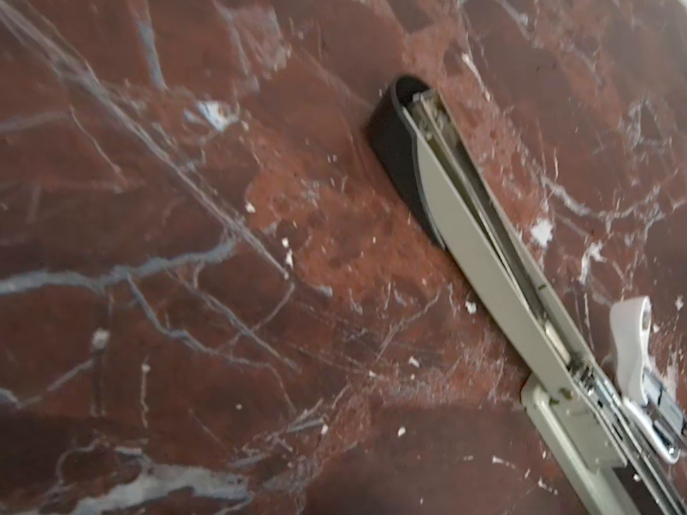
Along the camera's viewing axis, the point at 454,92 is 25.3 cm out.
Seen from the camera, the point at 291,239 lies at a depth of 18.0 cm.
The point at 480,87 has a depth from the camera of 26.7 cm.
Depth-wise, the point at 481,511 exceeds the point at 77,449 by 4.5 cm.
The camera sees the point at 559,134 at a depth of 29.4 cm.
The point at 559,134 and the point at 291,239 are 20.7 cm apart.
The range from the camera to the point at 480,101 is 26.3 cm.
